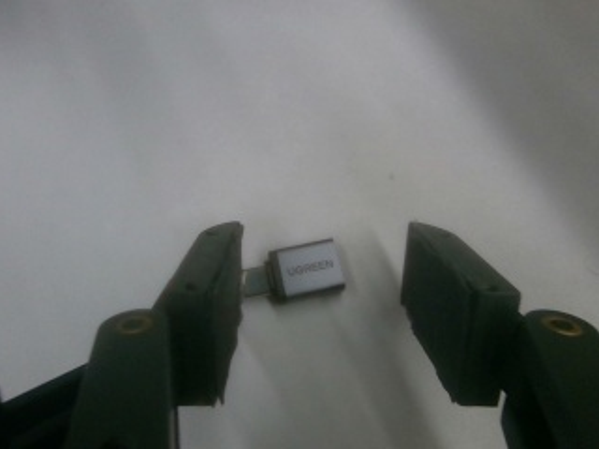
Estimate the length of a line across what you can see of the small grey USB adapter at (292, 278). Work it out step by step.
Physical size ≈ 1.3 cm
Edges: (286, 249), (296, 297)
Size in pixels = √((296 − 286)² + (297 − 249)²) = 49 px
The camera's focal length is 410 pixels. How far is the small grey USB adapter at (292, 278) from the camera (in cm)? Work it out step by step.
Depth = focal length × physical size ÷ size in pixels = 410 × 1.3 ÷ 49 = 10.9 cm
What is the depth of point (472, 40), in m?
0.14
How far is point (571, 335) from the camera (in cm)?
6.3
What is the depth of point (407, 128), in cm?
13.2
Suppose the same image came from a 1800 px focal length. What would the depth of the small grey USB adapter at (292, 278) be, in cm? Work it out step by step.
Depth = focal length × physical size ÷ size in pixels = 1800 × 1.3 ÷ 49 = 47.8 cm
